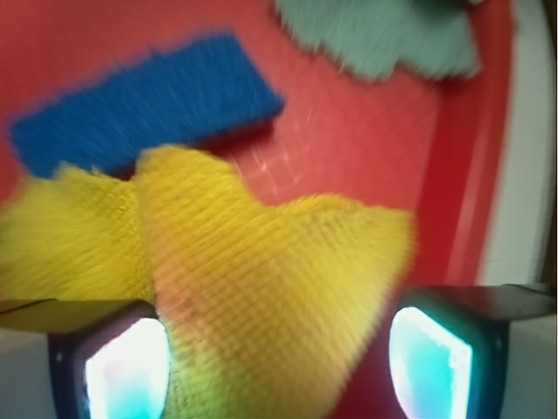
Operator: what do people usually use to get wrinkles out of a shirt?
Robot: an iron or a steamer
Operator: Tell me: the blue sponge at pixel x=144, y=100 or pixel x=374, y=129, which is nearer the camera?
Robot: The blue sponge at pixel x=144, y=100 is nearer.
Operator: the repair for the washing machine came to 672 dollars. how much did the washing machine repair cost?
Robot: 672 dollars
Operator: Camera-to-pixel x=532, y=140 range in inches?
Robot: Its depth is about 4.3 in.
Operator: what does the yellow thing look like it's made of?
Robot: it looks like a soft, textured woven or knit fabric.
Operator: Could you work out the distance between the blue sponge at pixel x=144, y=100 and pixel x=379, y=87 in inches?
Robot: That's roughly 3.0 in.
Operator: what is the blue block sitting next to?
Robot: it's right next to the yellow cloth.
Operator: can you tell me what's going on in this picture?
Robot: a gripper is reaching over a red tray holding a crumpled yellow cloth, a blue rectangular block and a grey-green piece with a wavy edge.
